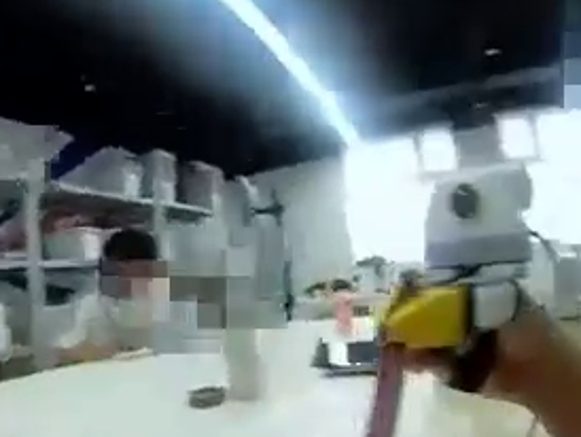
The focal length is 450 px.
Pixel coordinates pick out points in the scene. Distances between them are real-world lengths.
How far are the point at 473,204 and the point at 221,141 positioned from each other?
16.460ft

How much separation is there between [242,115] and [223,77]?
89.6cm

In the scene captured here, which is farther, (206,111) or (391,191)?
(391,191)

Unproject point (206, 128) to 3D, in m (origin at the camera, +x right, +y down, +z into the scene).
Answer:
(-0.865, -0.970, 4.685)

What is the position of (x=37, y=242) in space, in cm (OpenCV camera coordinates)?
(-155.1, 13.4, 243.5)

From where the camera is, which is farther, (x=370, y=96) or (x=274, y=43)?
(x=370, y=96)

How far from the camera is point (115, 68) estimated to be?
309.9cm

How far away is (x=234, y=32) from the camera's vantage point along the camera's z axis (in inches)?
122.87

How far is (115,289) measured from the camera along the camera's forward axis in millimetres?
1701

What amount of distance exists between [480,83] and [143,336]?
482.6cm

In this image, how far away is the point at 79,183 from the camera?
12.302 ft

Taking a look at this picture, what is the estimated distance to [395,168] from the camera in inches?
224.08

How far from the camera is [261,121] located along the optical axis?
193.10 inches

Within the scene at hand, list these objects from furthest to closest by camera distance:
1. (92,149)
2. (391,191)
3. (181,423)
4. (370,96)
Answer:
(391,191), (370,96), (92,149), (181,423)

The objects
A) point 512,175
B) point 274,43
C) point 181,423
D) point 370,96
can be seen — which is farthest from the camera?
point 370,96

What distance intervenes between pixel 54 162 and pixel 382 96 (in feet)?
11.566

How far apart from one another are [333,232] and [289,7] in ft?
10.770

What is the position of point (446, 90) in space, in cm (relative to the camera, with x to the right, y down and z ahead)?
(194.2, -149.7, 496.1)

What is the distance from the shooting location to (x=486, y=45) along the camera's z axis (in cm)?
386.4

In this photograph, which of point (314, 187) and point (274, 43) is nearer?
point (274, 43)

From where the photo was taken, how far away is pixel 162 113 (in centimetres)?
406.7

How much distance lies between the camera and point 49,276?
9.828 ft

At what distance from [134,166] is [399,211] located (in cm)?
333.1
